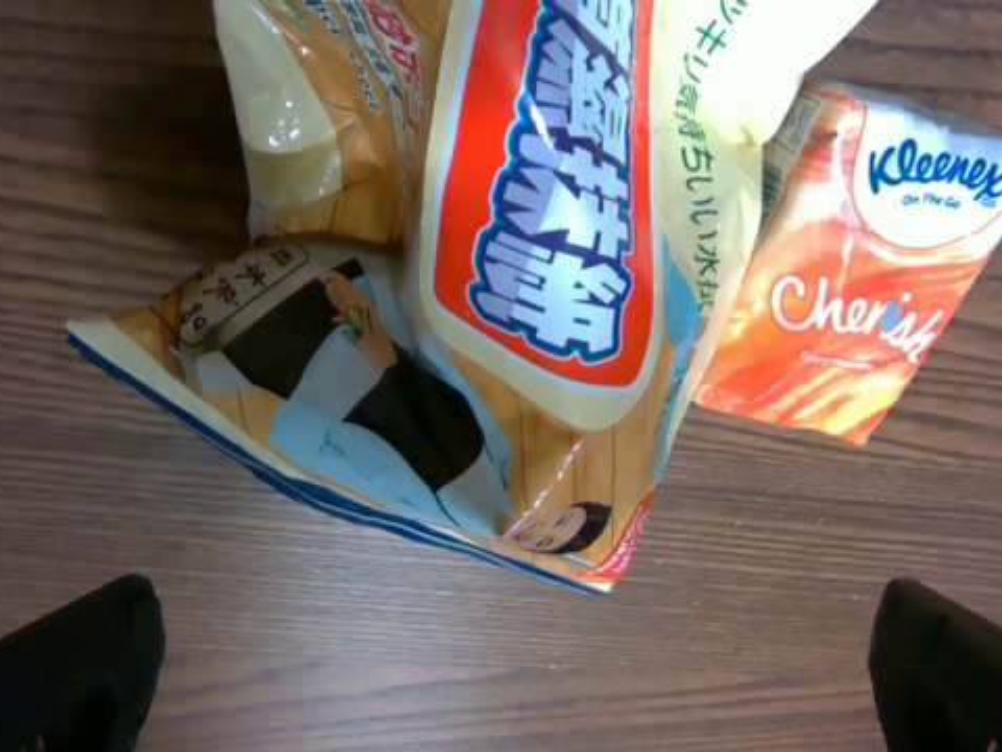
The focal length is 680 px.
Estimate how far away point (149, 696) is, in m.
0.087
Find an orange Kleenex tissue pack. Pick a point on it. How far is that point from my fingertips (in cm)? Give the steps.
Where the fingertips would meet: pixel (498, 618), depth ≈ 9.5 cm
Orange Kleenex tissue pack: pixel (873, 272), depth ≈ 14.0 cm
Ahead = object depth − fingertip depth = 14.0 − 9.5 = 4.5 cm
Right of the fingertips ≈ 7.7 cm
Down from the fingertips ≈ -5.6 cm
Distance = √(ahead² + right² + down²) = √(4.5² + 7.7² + (-5.6)²) = 10.5 cm
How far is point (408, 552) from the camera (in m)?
0.209
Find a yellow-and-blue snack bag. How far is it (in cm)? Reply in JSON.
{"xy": [545, 272], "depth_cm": 10.1}
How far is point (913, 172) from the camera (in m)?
0.132
